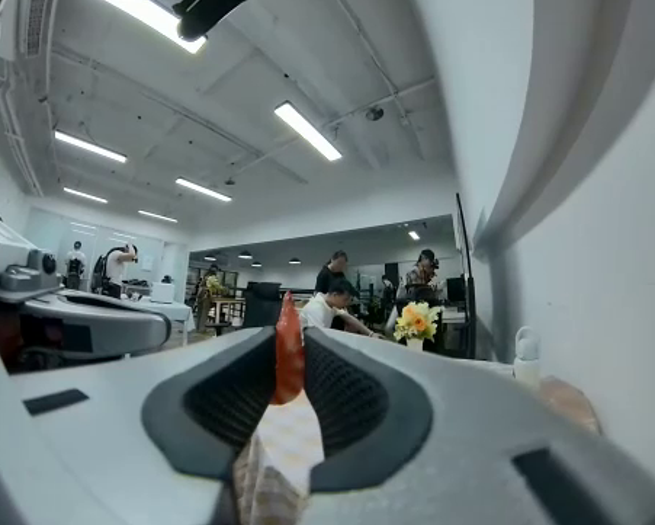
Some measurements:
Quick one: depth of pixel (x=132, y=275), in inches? 191.8 in.
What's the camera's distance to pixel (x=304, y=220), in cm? 451.4 cm.
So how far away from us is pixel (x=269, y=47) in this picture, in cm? 141.1 cm.
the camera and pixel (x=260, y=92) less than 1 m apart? No.
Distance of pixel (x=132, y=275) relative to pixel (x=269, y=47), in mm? 6646 mm.
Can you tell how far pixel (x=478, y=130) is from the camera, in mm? 909 mm.
